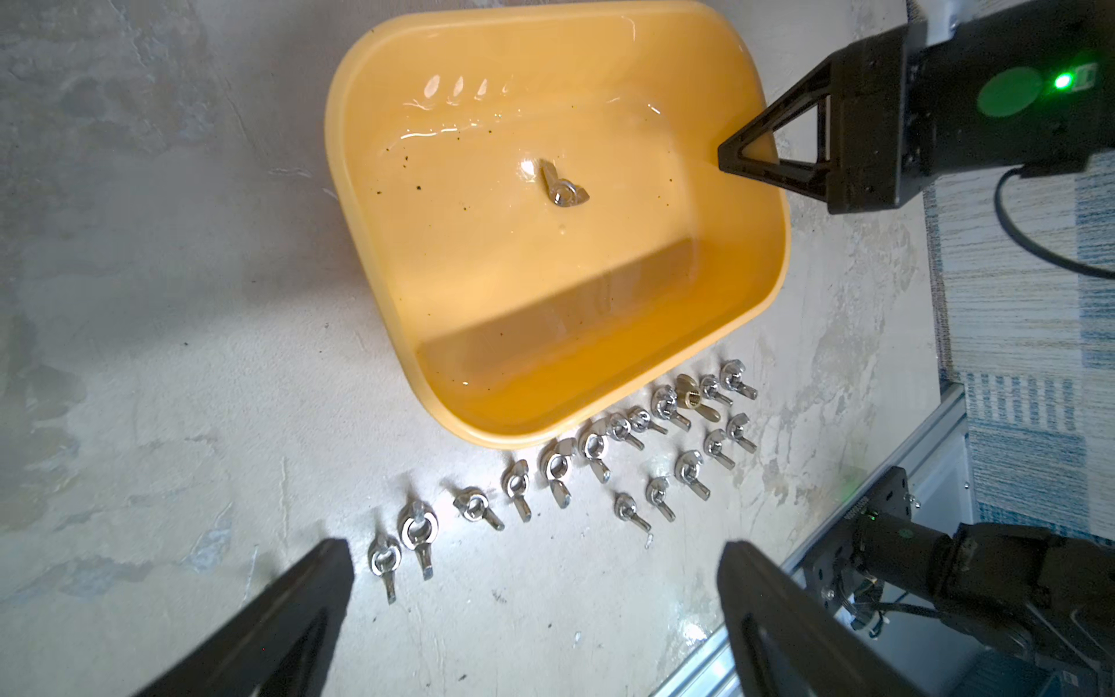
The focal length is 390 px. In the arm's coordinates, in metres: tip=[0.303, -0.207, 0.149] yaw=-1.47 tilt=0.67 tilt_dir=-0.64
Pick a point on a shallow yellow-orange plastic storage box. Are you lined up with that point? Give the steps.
Shallow yellow-orange plastic storage box: pixel (543, 306)
Spot straight below the gripper: (424, 439)
Error right in the image ≈ 0.071 m
Error up in the image ≈ 0.071 m
Image right, in the arm's axes = (cos(yaw), sin(yaw)) = (cos(-1.47), sin(-1.47)) = (0.101, -0.995)
Image up, in the arm's axes = (-sin(yaw), cos(yaw)) = (0.995, 0.101)
Move = error right · image right + error up · image up = 0.071 · (0.101, -0.995) + 0.071 · (0.995, 0.101) = (0.078, -0.063) m
New position = tip + move = (0.303, -0.207) + (0.078, -0.063) = (0.381, -0.270) m
Distance to move = √(0.078² + (-0.063)²) = 0.100 m
Lined up (within 0.02 m)? 0.100 ≥ 0.02, so no
